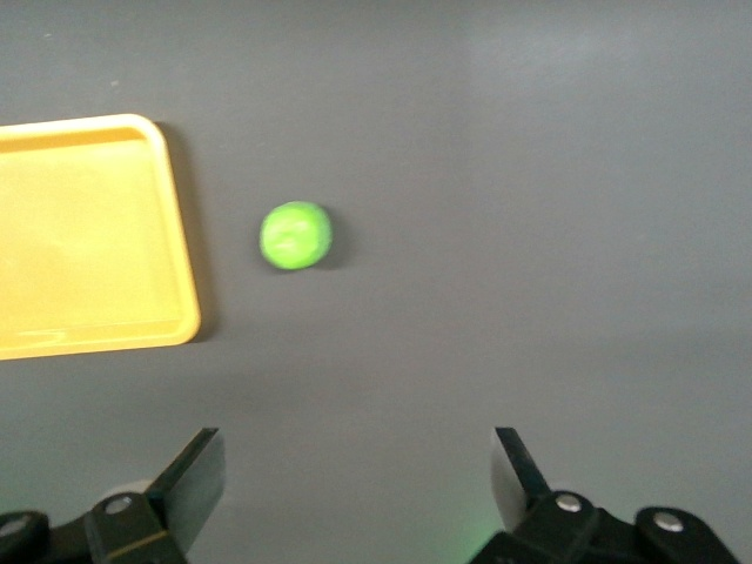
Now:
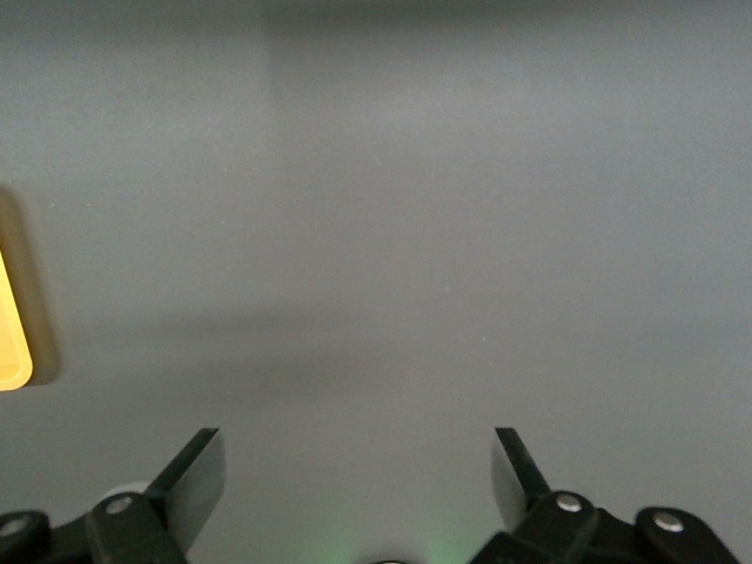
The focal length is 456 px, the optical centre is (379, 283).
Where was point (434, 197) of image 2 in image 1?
[637, 131]
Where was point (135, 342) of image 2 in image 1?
[301, 295]
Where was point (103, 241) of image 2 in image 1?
[275, 183]
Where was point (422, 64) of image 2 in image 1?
out of view
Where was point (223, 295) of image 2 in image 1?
[400, 242]
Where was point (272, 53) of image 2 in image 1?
out of view
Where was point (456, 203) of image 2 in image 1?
[662, 137]
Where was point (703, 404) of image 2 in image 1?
out of view
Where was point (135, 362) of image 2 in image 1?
[300, 317]
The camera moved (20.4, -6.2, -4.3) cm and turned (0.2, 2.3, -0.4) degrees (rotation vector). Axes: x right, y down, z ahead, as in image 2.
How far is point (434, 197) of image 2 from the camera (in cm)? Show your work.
Match in image 1: (637, 131)
Lens distortion: small
Corrected for the turn = (637, 131) rotated by (-0.2, -2.3, 0.4) degrees = (614, 138)
Disparity in x = 614 − 434 = 180 px
Pixels from centre = 614 − 379 = 235 px
Depth = (focal length × move right − pixels from centre × move ahead) ÷ disparity = (456 × 20.4 − 235 × (-4.3)) ÷ 180 = (9302.4 − (-1010.5)) ÷ 180 = 10312.9 ÷ 180 = 57.3 cm
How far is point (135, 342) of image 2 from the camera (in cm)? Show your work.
Match in image 1: (301, 295)
Lens distortion: small
Corrected for the turn = (301, 295) rotated by (-0.2, -2.3, 0.4) degrees = (282, 296)
Disparity in x = 282 − 135 = 147 px
Pixels from centre = 282 − 379 = -97 px
Depth = (focal length × move right − pixels from centre × move ahead) ÷ disparity = (456 × 20.4 − (-97) × (-4.3)) ÷ 147 = (9302.4 − 417.1) ÷ 147 = 8885.3 ÷ 147 = 60.4 cm
